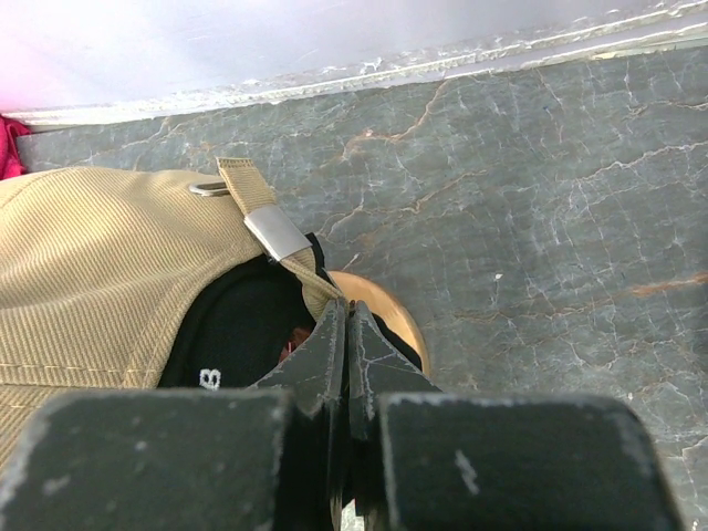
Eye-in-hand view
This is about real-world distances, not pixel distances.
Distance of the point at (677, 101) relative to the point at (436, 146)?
roughly 6 inches
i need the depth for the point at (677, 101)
roughly 11 inches
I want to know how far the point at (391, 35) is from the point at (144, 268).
roughly 10 inches
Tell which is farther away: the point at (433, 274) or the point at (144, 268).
the point at (433, 274)
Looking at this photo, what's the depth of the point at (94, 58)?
roughly 16 inches
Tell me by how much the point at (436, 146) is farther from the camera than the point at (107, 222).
roughly 8 inches
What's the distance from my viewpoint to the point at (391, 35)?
roughly 13 inches
